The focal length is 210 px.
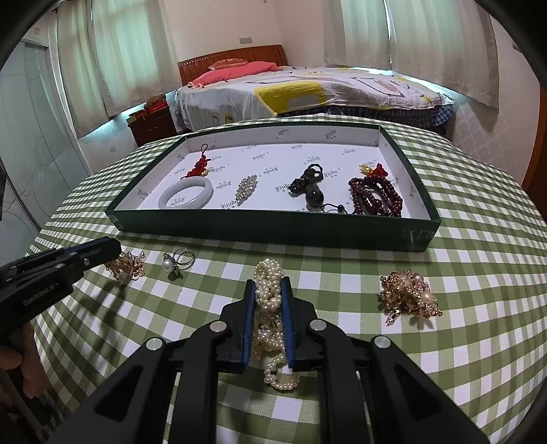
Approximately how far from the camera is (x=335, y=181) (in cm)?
21.3

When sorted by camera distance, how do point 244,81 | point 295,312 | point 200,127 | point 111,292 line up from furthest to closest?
point 200,127 → point 244,81 → point 111,292 → point 295,312

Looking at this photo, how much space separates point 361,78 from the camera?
726mm

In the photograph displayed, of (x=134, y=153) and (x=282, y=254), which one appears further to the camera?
(x=134, y=153)

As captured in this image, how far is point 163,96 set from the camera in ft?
5.354

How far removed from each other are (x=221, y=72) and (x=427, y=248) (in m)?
2.231

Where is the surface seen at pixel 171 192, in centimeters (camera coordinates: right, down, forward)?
(-12.1, -5.4, 24.2)

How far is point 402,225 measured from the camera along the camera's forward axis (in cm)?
12.0

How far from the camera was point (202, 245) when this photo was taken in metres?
0.179

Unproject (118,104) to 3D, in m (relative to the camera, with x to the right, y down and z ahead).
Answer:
(-1.589, -1.397, 1.482)

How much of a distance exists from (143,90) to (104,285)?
96.85 inches

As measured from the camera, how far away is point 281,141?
302mm

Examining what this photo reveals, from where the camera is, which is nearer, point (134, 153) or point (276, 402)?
point (276, 402)

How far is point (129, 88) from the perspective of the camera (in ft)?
4.834

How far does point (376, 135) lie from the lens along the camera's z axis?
9.99 inches

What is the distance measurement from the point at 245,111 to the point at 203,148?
0.260 m

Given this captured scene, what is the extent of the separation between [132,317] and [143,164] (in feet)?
1.172
